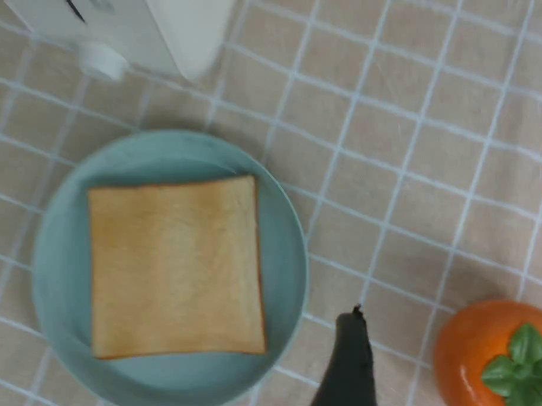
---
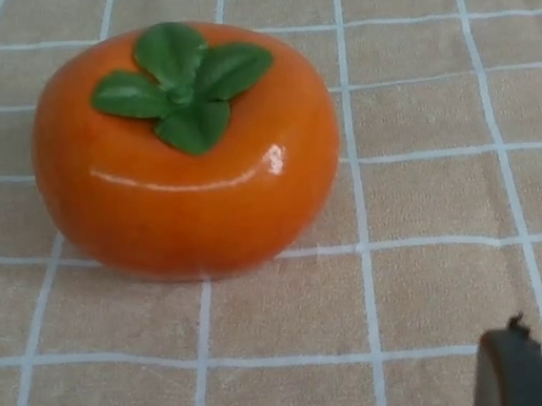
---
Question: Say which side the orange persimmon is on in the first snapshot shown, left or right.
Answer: Right

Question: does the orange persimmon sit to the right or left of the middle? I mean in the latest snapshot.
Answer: Left

